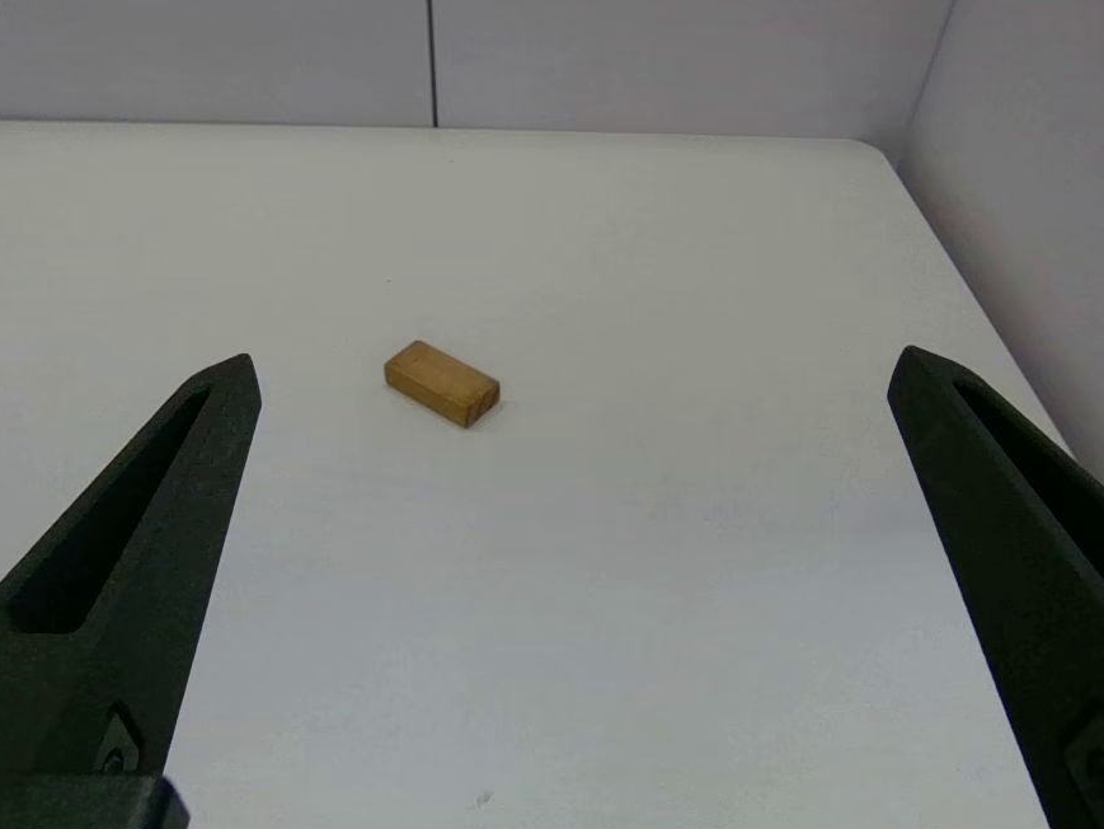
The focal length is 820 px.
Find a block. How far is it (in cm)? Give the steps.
Location: (428, 373)
Endpoints: (393, 357), (489, 409)
Apparent span = sqrt((489 - 393)**2 + (409 - 357)**2) = 109 px
Real span ~ 6.0 cm
Distance = focal length * real span / apparent span = 820 * 6.0 / 109 = 45.1 cm
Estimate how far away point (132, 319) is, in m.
0.50
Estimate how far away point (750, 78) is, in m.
0.64
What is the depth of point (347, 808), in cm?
28.7
